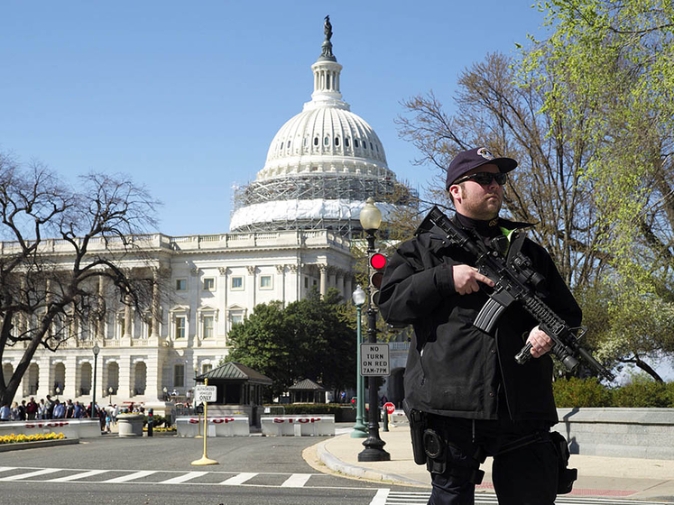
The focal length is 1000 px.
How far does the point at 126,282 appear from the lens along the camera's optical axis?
52.2 m

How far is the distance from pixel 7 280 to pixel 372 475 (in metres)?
36.3

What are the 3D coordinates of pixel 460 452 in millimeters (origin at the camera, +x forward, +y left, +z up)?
(5505, -682, -1103)

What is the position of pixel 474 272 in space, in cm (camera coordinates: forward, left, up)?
(549, -75, -11)

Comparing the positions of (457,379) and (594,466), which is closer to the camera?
(457,379)

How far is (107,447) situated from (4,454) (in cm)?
438

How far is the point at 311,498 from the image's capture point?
13.4 metres

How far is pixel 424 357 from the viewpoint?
5636 millimetres

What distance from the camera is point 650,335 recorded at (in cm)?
3039

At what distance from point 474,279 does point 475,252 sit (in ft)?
0.88

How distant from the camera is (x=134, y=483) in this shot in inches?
635

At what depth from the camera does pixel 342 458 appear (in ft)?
70.8

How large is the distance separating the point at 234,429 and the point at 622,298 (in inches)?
1009

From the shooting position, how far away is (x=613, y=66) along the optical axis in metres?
22.9

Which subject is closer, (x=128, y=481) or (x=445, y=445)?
(x=445, y=445)

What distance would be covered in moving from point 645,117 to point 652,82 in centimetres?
114

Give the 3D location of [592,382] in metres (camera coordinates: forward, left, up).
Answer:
(24.48, -6.26, -3.20)

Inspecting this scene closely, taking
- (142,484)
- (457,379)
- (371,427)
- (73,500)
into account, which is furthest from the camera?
(371,427)

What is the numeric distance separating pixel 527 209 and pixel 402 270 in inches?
1227

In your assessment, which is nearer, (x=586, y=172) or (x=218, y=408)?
(x=586, y=172)

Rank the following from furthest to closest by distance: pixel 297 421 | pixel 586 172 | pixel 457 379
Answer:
pixel 297 421 > pixel 586 172 > pixel 457 379

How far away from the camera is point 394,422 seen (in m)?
64.5

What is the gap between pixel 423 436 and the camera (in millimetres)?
5589
